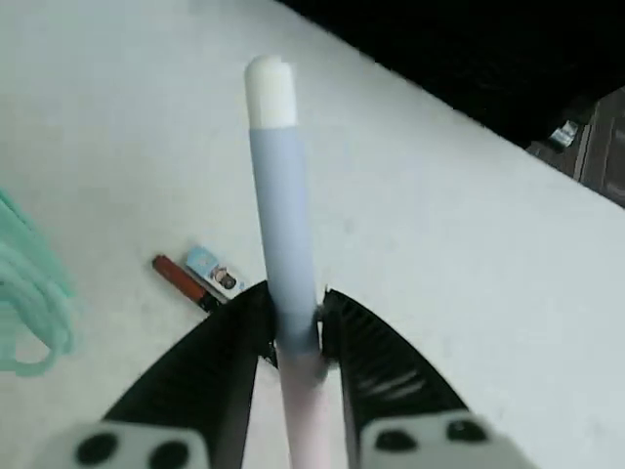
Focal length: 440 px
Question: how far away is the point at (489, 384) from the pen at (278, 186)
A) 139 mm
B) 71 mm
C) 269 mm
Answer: C

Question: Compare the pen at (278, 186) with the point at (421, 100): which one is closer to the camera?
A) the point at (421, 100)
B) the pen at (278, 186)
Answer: B

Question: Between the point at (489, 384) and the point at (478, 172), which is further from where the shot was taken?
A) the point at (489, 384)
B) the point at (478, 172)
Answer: B

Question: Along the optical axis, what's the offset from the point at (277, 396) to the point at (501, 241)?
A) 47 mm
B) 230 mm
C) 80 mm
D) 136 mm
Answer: C

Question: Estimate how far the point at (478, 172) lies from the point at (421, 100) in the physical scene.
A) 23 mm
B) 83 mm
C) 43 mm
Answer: B

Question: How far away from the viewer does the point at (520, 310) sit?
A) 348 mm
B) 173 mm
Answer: A

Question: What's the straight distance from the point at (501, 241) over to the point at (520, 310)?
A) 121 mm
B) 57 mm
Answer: B

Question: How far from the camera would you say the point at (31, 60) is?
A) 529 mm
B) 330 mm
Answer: B

